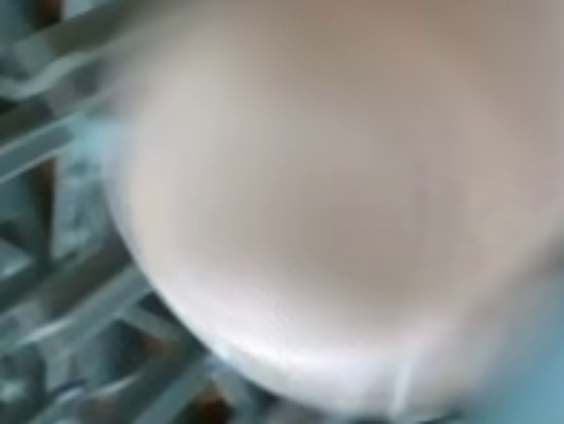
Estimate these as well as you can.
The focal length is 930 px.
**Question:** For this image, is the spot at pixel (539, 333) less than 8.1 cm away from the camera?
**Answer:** no

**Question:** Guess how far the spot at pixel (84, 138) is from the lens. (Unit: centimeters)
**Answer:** Maybe 25.0 cm.

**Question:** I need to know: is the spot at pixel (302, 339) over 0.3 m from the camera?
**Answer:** no

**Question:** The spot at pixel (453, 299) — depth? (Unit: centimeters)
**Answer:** 13.0 cm or so.

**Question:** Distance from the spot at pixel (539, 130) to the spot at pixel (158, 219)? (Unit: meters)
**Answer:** About 0.056 m, straight-line.

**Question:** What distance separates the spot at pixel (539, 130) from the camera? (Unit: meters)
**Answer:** 0.134 m.

